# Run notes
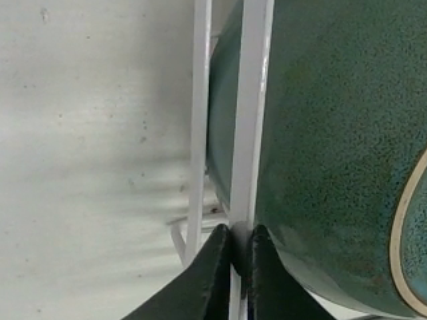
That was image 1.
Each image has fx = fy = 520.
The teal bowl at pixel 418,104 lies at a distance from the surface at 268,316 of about 6.8 cm.
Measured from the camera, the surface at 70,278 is 25.3 cm away.
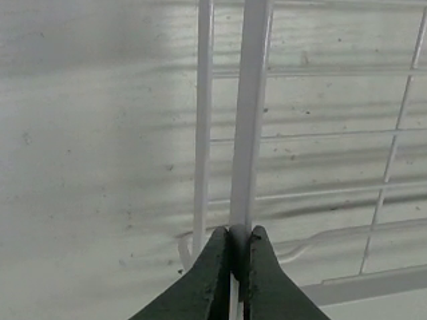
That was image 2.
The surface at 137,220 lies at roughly 25.1 cm from the camera.
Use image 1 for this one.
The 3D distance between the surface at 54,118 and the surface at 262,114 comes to 11.5 cm.
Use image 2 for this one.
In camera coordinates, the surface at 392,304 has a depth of 33.1 cm.
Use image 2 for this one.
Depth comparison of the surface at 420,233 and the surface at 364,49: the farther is the surface at 420,233.
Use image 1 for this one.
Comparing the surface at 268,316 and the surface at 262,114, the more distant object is the surface at 262,114.
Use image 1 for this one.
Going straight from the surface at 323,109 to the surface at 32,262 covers 16.9 cm.
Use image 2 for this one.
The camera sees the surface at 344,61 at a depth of 23.5 cm.
